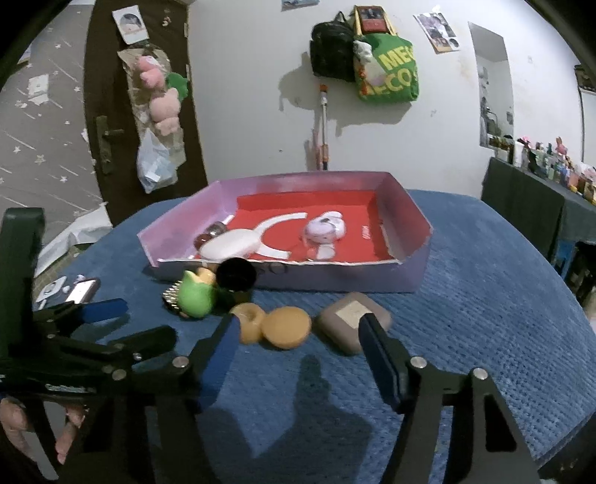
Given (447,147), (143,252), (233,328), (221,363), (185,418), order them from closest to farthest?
(185,418) < (221,363) < (233,328) < (143,252) < (447,147)

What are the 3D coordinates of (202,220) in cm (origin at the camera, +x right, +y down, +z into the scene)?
(-16.4, -6.4, 36.2)

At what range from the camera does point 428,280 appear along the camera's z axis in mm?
213

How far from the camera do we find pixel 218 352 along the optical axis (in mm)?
83

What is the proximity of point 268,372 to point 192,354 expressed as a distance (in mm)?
90

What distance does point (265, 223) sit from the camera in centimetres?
36.5

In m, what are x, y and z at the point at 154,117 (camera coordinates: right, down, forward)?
(-0.665, -0.655, 0.749)

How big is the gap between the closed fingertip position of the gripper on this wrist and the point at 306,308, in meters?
0.076

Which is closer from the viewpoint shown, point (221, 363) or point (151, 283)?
point (221, 363)

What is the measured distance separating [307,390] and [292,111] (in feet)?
4.269

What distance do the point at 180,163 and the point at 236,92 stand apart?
0.529 meters

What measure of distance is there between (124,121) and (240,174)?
0.815 meters

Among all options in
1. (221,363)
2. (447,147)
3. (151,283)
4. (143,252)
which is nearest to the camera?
(221,363)

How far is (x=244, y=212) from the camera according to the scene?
0.415 metres

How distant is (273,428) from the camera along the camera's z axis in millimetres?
114

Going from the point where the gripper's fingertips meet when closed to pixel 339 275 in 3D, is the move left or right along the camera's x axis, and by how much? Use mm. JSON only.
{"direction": "right", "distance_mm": 35}

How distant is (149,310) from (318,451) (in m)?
0.222

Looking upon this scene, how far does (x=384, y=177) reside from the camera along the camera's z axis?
0.343 m

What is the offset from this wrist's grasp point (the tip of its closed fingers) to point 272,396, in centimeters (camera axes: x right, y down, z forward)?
(-1.9, 5.8, 0.6)

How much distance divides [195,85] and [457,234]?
156.3 centimetres

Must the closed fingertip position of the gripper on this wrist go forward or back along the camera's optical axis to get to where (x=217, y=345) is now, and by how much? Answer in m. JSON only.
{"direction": "back", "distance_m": 0.044}

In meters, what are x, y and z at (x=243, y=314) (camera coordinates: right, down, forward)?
(-0.047, 0.047, 0.184)

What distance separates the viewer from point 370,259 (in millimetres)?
247

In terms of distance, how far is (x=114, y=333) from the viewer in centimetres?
18.5

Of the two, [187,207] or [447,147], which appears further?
[447,147]

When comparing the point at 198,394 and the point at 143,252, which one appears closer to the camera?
the point at 198,394

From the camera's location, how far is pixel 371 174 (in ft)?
1.137
